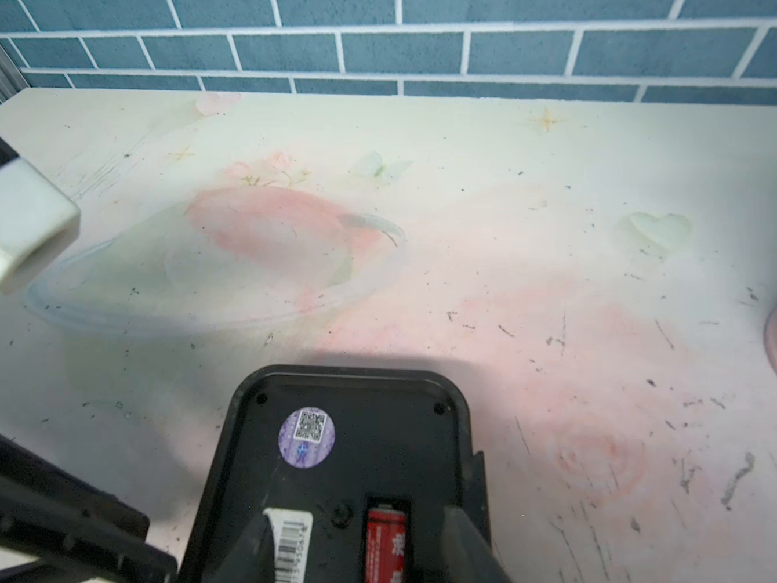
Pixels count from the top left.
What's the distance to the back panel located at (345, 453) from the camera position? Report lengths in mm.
153 millimetres
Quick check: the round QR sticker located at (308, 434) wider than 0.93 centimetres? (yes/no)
yes
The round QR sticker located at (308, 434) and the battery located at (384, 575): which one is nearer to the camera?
the battery
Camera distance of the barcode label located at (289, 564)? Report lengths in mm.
131 millimetres
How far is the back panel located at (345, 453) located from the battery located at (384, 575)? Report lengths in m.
0.040 metres
